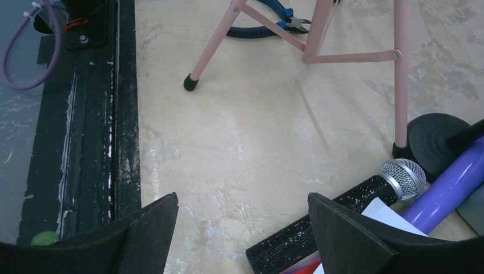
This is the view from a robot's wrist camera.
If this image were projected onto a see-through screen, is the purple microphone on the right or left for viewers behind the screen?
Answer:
left
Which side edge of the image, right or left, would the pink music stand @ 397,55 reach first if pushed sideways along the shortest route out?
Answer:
right
